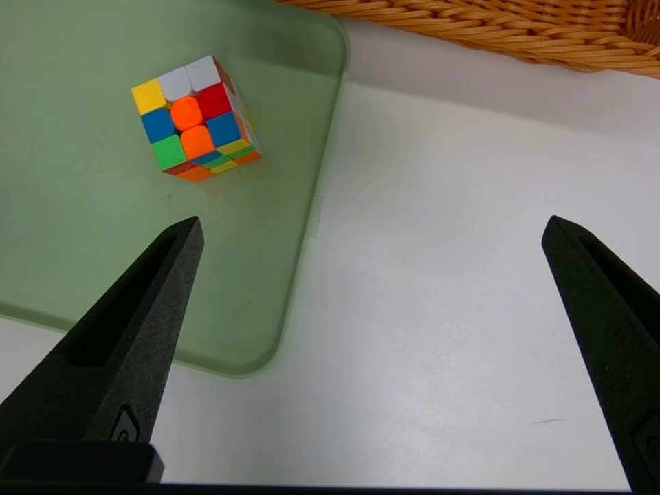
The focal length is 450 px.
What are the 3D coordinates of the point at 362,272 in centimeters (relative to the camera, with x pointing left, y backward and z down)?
(-2.4, -32.3, 1.8)

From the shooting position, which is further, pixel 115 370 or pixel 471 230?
pixel 471 230

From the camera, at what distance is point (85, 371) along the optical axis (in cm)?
7.0

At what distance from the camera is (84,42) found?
0.333 metres

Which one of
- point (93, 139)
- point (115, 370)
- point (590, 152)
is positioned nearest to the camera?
point (115, 370)

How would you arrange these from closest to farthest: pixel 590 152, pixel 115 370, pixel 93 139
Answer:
pixel 115 370
pixel 590 152
pixel 93 139

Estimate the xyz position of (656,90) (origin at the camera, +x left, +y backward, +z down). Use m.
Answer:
(-0.230, -0.311, -0.111)

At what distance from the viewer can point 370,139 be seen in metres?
0.322

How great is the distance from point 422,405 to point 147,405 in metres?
0.272

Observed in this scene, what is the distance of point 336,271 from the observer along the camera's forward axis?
0.324 metres

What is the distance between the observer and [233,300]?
32.8 cm

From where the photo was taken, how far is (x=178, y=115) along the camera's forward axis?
27.0 centimetres

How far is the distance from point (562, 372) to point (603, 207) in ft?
0.398

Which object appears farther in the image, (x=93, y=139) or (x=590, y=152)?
(x=93, y=139)

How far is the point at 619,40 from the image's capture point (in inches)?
8.92

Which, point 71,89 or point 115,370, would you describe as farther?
point 71,89

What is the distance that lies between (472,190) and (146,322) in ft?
0.913

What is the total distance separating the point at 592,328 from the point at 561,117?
0.270 meters

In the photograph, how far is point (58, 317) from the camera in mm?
336

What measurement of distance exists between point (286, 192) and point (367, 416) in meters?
0.173

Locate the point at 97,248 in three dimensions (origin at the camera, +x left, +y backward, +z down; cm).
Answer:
(17.4, -33.4, 0.1)

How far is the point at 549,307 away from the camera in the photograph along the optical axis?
315 millimetres

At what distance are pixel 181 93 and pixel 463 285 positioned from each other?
0.741ft
